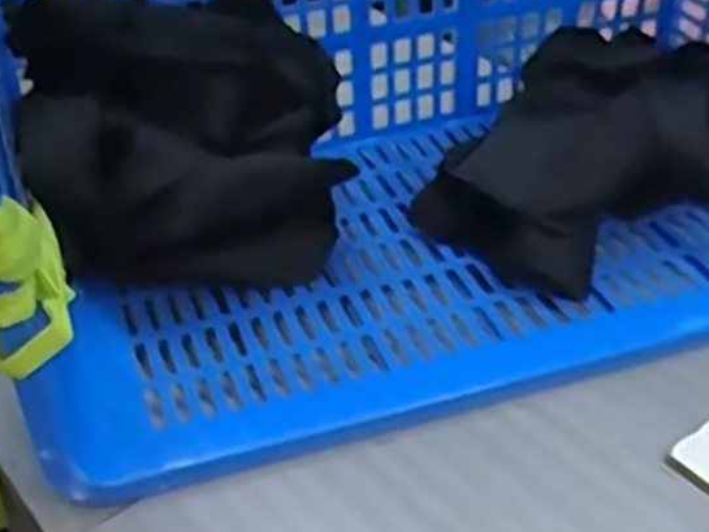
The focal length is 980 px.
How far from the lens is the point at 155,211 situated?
62.4cm

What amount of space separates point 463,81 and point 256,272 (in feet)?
0.868

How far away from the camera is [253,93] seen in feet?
2.211

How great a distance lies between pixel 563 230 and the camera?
0.656 metres

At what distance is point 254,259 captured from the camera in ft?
2.312

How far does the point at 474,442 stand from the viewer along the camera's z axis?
576mm

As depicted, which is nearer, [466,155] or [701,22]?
[466,155]

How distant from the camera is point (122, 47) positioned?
66.7cm

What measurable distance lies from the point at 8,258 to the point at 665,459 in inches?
15.08

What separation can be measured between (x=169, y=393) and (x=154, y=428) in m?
0.030

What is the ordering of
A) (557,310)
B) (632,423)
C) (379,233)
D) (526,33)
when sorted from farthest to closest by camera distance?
1. (526,33)
2. (379,233)
3. (557,310)
4. (632,423)

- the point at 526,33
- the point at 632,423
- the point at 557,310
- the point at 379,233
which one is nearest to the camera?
the point at 632,423

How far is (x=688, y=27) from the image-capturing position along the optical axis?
869 mm

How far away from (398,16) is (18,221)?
43.2 centimetres

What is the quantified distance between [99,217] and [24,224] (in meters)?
0.185

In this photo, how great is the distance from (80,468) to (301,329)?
0.186 metres

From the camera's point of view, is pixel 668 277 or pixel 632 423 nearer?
pixel 632 423

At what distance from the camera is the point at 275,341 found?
2.147 ft

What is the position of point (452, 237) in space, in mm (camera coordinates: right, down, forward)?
(69, -21, 713)

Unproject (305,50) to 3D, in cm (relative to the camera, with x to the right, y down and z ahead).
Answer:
(-3.5, -15.1, 68.2)

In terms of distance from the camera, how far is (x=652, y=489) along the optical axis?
564 millimetres

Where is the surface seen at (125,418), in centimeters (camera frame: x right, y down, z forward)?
(-14.1, 9.4, 59.4)

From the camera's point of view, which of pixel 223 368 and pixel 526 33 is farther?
pixel 526 33
